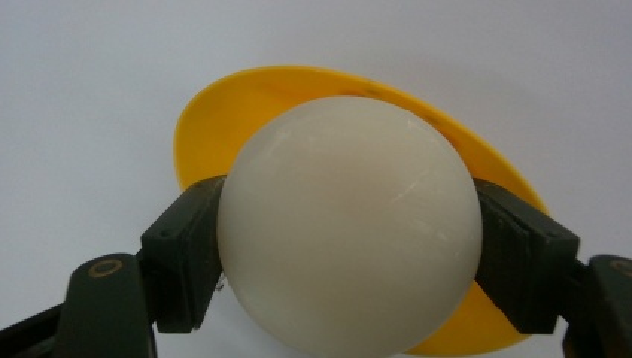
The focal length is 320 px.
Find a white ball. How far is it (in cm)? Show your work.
Location: (349, 234)
Endpoints: (218, 227), (480, 227)
Apparent span = 480 − 218 = 262 px
Actual span ≈ 6.6 cm
Distance from the camera = focal length × actual span / apparent span = 320 × 6.6 / 262 = 8.1 cm
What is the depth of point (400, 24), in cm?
14.5
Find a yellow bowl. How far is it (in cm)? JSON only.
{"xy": [242, 100], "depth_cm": 10.9}
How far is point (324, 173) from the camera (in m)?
0.075
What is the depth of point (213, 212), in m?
0.084
